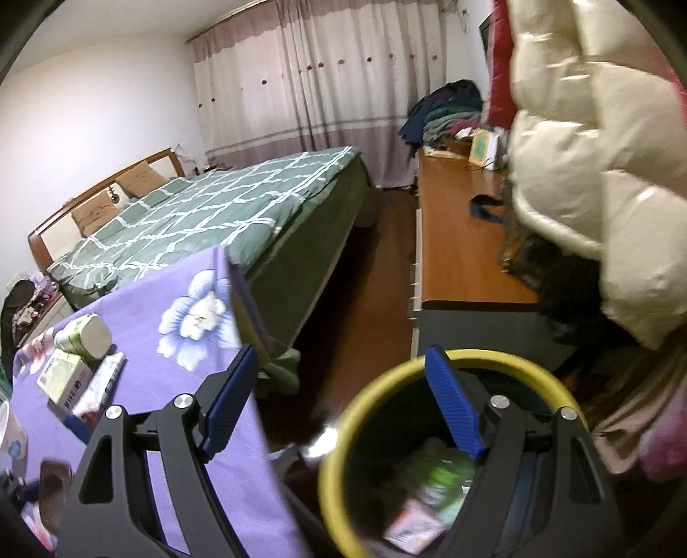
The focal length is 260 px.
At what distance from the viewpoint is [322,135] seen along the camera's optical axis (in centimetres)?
250.0

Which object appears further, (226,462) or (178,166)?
(178,166)

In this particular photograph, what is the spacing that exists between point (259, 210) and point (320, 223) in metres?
0.29

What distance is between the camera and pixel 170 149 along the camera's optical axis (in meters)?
2.27

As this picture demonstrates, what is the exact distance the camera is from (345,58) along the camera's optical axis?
193.1 cm

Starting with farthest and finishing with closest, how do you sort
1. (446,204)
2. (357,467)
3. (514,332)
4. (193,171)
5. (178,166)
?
(193,171), (178,166), (446,204), (514,332), (357,467)

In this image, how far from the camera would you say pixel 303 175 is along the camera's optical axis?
4.367 ft

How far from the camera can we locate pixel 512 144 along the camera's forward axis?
239 millimetres

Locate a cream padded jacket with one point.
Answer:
(601, 171)

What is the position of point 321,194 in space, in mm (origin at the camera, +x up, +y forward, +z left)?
(409, 1210, 92)

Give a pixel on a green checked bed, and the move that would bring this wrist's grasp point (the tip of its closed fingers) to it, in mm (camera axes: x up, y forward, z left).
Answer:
(214,206), offset (432, 1124, 673)

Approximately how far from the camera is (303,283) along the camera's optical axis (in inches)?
39.02

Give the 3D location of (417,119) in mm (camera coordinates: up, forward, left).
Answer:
(1286, 1756, -608)

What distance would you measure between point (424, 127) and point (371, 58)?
1094 millimetres

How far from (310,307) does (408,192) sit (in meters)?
2.02

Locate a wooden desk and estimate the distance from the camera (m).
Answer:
[455,240], 0.630 m

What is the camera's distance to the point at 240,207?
106.8 cm

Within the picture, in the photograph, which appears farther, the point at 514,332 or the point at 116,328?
the point at 514,332

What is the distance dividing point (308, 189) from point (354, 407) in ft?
3.63

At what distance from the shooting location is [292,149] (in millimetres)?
2652
